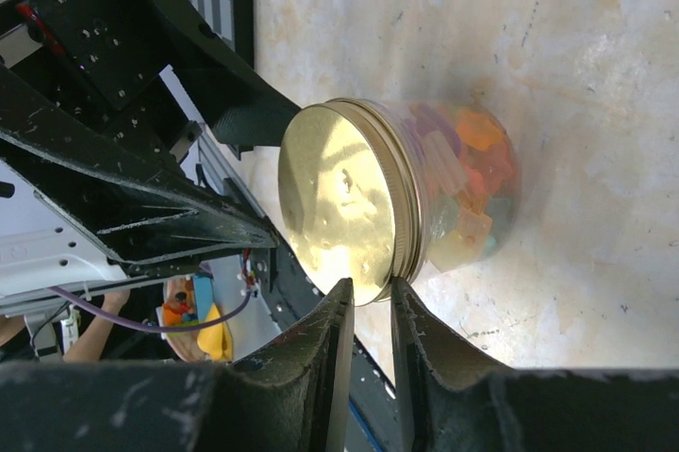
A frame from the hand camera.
Does the gold lid at <337, 212> lie left or right of the jaws? Tell me briefly.
Answer: Looks like left.
How far must the end effector move forward until its tips are level with the gold lid at <337, 212>? Tell me briefly.
Answer: Still 2.6 cm.
